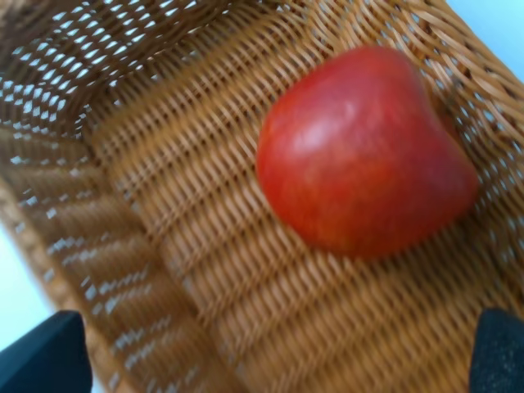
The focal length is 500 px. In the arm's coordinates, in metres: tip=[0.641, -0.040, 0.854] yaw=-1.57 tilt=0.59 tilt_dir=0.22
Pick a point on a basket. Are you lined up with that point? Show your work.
Basket: at (164, 270)
Going straight down, the gripper lands at: (297, 305)
Offset right in the image ≈ -0.065 m
Offset up in the image ≈ 0.016 m
Image right, in the arm's axes = (cos(yaw), sin(yaw)) = (cos(-1.57), sin(-1.57)) = (0.001, -1.000)
Image up, in the arm's axes = (-sin(yaw), cos(yaw)) = (1.000, 0.001)
Move = offset right * image right + offset up * image up = -0.065 * (0.001, -1.000) + 0.016 * (1.000, 0.001) = (0.016, 0.065) m
Goal = tip + move = (0.641, -0.040) + (0.016, 0.065) = (0.657, 0.025) m
Length of the move = sqrt(0.016^2 + 0.065^2) = 0.067 m
Lined up (within 0.02 m)? 0.067 >= 0.02, so no
